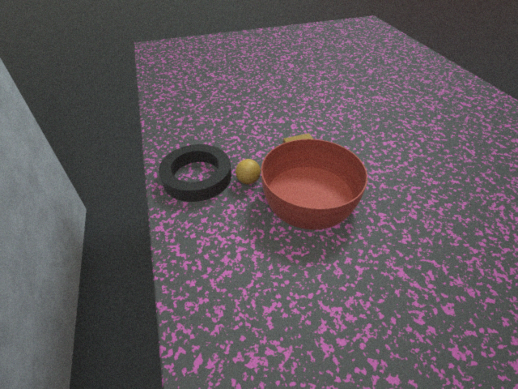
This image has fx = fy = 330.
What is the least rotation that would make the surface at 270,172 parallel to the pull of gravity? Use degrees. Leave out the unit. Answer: 13
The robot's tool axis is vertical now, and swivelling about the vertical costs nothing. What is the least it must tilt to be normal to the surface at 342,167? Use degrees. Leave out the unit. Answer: 78
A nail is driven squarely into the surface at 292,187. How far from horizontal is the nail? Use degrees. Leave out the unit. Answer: 90
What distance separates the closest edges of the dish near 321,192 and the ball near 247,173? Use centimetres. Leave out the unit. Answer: 1.0
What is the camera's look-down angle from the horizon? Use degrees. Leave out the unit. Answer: 45
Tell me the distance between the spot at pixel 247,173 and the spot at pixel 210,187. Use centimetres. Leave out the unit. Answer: 6.0
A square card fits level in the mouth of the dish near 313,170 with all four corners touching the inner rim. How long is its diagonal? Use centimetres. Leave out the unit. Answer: 14.6
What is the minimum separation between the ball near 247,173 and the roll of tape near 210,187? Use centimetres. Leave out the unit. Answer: 0.9
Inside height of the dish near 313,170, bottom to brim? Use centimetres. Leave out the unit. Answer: 5.0
